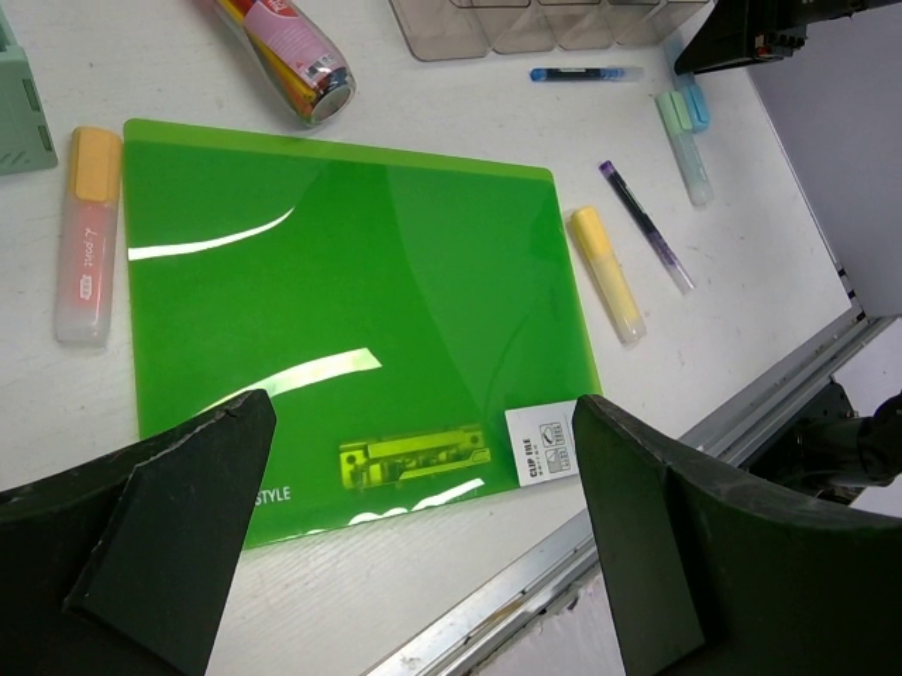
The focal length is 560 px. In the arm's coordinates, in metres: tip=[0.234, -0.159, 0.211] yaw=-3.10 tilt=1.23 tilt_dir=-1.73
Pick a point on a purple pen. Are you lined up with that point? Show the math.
Purple pen: pixel (646, 226)
Where the gripper would land if it went straight down: (272, 459)
Offset right in the image ≈ 0.307 m
Offset up in the image ≈ 0.218 m
Image right, in the arm's axes = (cos(yaw), sin(yaw)) = (cos(-3.10), sin(-3.10)) = (-0.999, -0.042)
Image up, in the arm's axes = (-sin(yaw), cos(yaw)) = (0.042, -0.999)
Move = offset right · image right + offset up · image up = 0.307 · (-0.999, -0.042) + 0.218 · (0.042, -0.999) = (-0.298, -0.231) m
Goal = tip + move = (0.234, -0.159) + (-0.298, -0.231) = (-0.064, -0.390) m
Length of the move = √((-0.298)² + (-0.231)²) = 0.377 m
Lined up (within 0.02 m)? 0.377 ≥ 0.02, so no
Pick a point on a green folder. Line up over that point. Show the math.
Green folder: pixel (353, 282)
Where the gripper would land if it went straight down: (272, 459)
Offset right in the image ≈ 0.040 m
Offset up in the image ≈ 0.113 m
Image right, in the arm's axes = (cos(yaw), sin(yaw)) = (cos(-3.10), sin(-3.10)) = (-0.999, -0.042)
Image up, in the arm's axes = (-sin(yaw), cos(yaw)) = (0.042, -0.999)
Move = offset right · image right + offset up · image up = 0.040 · (-0.999, -0.042) + 0.113 · (0.042, -0.999) = (-0.035, -0.115) m
Goal = tip + move = (0.234, -0.159) + (-0.035, -0.115) = (0.199, -0.274) m
Length of the move = √((-0.035)² + (-0.115)²) = 0.120 m
Lined up to begin with (within 0.02 m)? 0.120 ≥ 0.02, so no
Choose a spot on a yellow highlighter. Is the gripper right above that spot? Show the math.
Yellow highlighter: pixel (609, 275)
Where the gripper would land if it went straight down: (272, 459)
Offset right in the image ≈ 0.252 m
Offset up in the image ≈ 0.157 m
Image right, in the arm's axes = (cos(yaw), sin(yaw)) = (cos(-3.10), sin(-3.10)) = (-0.999, -0.042)
Image up, in the arm's axes = (-sin(yaw), cos(yaw)) = (0.042, -0.999)
Move = offset right · image right + offset up · image up = 0.252 · (-0.999, -0.042) + 0.157 · (0.042, -0.999) = (-0.245, -0.167) m
Goal = tip + move = (0.234, -0.159) + (-0.245, -0.167) = (-0.011, -0.326) m
Length of the move = √((-0.245)² + (-0.167)²) = 0.297 m
Lined up (within 0.02 m)? 0.297 ≥ 0.02, so no
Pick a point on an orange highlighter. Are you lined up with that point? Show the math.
Orange highlighter: pixel (88, 233)
Where the gripper would land if it went straight down: (272, 459)
Offset right in the image ≈ -0.107 m
Offset up in the image ≈ 0.110 m
Image right, in the arm's axes = (cos(yaw), sin(yaw)) = (cos(-3.10), sin(-3.10)) = (-0.999, -0.042)
Image up, in the arm's axes = (-sin(yaw), cos(yaw)) = (0.042, -0.999)
Move = offset right · image right + offset up · image up = -0.107 · (-0.999, -0.042) + 0.110 · (0.042, -0.999) = (0.112, -0.105) m
Goal = tip + move = (0.234, -0.159) + (0.112, -0.105) = (0.346, -0.264) m
Length of the move = √(0.112² + (-0.105)²) = 0.154 m
Lined up (within 0.02 m)? 0.154 ≥ 0.02, so no
